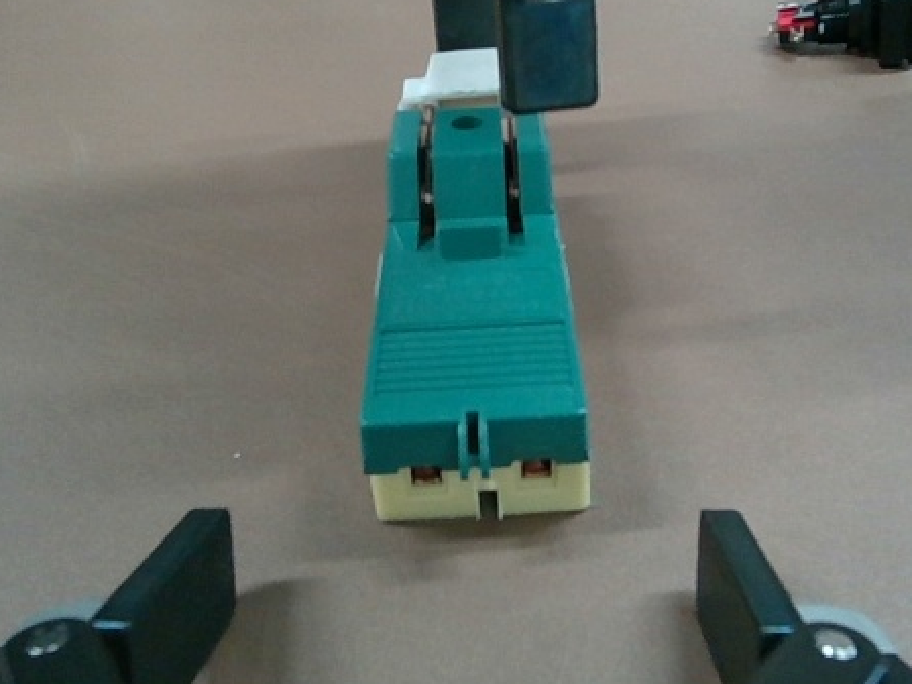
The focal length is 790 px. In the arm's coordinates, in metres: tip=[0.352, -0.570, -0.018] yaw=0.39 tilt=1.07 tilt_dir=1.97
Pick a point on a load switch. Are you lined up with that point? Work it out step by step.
Load switch: pixel (475, 351)
Going straight down, the gripper lands at: (463, 557)
Gap right in the image ≈ 0.004 m
Gap up in the image ≈ 0.021 m
Image right, in the arm's axes = (cos(yaw), sin(yaw)) = (cos(0.39), sin(0.39)) = (0.925, 0.380)
Image up, in the arm's axes = (-sin(yaw), cos(yaw)) = (-0.380, 0.925)
Move = gap right × image right + gap up × image up = 0.004 × (0.925, 0.380) + 0.021 × (-0.380, 0.925) = (-0.004, 0.021) m
Goal = tip + move = (0.352, -0.570) + (-0.004, 0.021) = (0.348, -0.549) m
Distance to move = √((-0.004)² + 0.021²) = 0.021 m
Lined up (within 0.02 m)? 0.021 ≥ 0.02, so no
